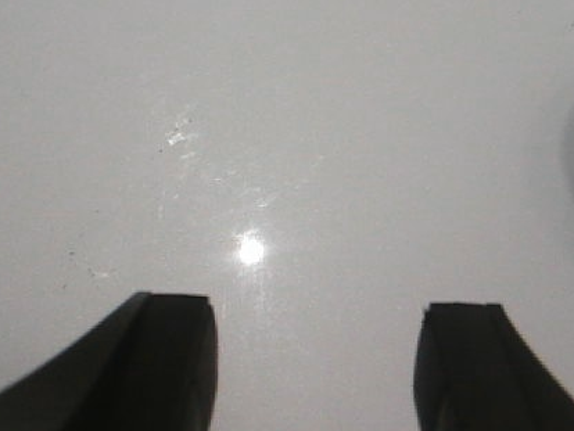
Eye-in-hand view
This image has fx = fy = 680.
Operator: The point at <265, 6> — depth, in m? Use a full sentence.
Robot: The point at <265, 6> has a depth from the camera of 0.485 m.
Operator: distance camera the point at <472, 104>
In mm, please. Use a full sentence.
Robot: The point at <472, 104> sits 419 mm from the camera.
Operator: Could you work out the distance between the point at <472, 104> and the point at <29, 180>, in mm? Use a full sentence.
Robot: Going straight from the point at <472, 104> to the point at <29, 180> covers 274 mm.
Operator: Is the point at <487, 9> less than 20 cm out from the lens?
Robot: No
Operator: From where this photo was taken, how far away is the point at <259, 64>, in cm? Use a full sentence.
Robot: Seen from the camera, the point at <259, 64> lies at a depth of 45.3 cm.
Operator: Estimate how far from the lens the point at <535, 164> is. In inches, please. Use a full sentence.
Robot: In this image, the depth of the point at <535, 164> is roughly 15.4 in.
